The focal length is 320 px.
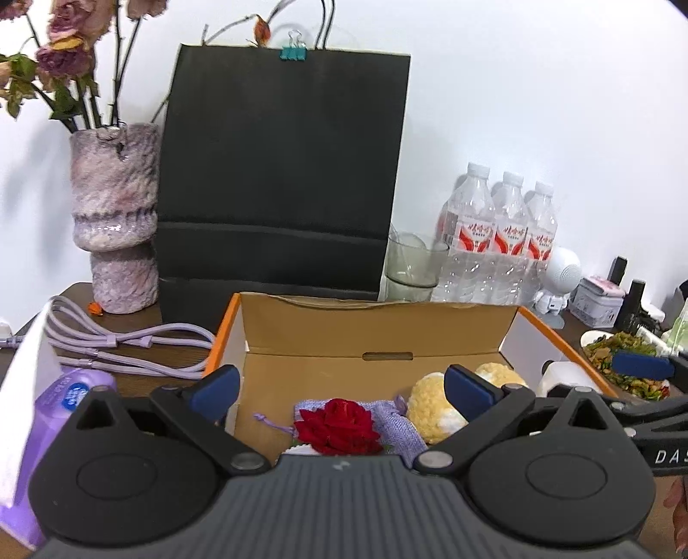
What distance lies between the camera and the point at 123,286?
0.342 meters

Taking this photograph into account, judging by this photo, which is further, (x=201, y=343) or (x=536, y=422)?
(x=201, y=343)

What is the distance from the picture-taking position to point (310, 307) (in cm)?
31.5

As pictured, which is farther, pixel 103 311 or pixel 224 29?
pixel 103 311

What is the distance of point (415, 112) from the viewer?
390mm

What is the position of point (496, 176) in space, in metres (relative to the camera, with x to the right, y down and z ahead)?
(0.237, -0.174, 0.435)

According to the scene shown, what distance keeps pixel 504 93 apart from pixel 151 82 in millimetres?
523

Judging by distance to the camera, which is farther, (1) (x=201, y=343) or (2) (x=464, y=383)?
(1) (x=201, y=343)

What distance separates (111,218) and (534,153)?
608 millimetres

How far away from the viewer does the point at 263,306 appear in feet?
1.012

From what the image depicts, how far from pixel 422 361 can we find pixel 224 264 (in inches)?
9.73

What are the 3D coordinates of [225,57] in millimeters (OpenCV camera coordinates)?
(-122, -240, 254)

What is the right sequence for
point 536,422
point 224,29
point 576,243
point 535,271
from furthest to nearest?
point 576,243 > point 535,271 > point 224,29 > point 536,422

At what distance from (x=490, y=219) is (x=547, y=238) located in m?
0.112

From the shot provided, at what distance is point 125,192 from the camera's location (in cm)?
29.4

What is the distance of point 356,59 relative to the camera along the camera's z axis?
10.50 inches

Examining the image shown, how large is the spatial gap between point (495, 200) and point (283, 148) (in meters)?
0.314

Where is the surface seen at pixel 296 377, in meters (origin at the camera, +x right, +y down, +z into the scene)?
(-0.045, 0.087, 0.307)

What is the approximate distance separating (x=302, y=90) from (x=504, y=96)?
1.042 ft

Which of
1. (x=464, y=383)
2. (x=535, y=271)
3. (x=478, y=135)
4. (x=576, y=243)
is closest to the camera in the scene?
(x=464, y=383)

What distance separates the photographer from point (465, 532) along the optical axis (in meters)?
0.038

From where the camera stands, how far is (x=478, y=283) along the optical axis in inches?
17.68

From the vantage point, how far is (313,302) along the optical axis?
0.315 metres
